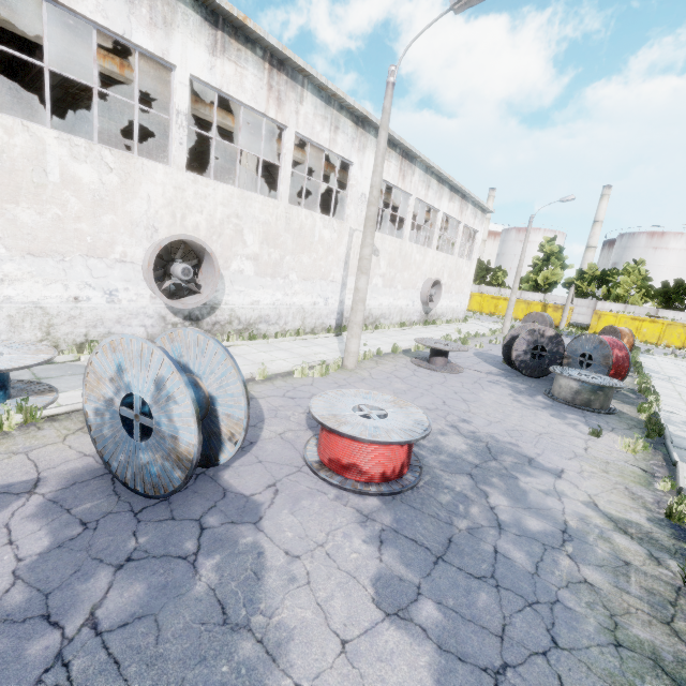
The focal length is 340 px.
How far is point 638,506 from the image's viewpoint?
5723 mm

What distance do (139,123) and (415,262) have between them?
1870 centimetres

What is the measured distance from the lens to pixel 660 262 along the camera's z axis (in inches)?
2379

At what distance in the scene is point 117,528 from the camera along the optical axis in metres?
3.86

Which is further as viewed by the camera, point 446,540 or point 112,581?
point 446,540

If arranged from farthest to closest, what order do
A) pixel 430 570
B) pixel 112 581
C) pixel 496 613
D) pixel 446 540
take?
pixel 446 540 > pixel 430 570 > pixel 496 613 > pixel 112 581

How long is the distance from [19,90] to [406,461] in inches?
838

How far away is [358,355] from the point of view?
38.0 feet

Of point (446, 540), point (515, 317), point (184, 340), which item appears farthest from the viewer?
point (515, 317)

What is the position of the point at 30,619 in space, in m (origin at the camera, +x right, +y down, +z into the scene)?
(-2.60, 2.29, 2.85)

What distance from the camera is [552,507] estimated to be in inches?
211

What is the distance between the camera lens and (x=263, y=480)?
5.05 m

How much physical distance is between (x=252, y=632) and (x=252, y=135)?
1646 cm

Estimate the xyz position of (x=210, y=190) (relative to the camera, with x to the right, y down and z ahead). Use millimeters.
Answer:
(-4248, -4902, 11008)

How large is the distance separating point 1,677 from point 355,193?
56.2ft

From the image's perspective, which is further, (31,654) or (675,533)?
(675,533)

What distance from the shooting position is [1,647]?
2.63 m

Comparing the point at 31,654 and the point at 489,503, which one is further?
the point at 489,503

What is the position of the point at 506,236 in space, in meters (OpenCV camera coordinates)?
(36.61, -23.88, 76.81)

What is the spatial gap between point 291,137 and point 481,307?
37423mm

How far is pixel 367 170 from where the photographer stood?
655 inches

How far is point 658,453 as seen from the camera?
776 centimetres

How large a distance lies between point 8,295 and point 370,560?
973 centimetres
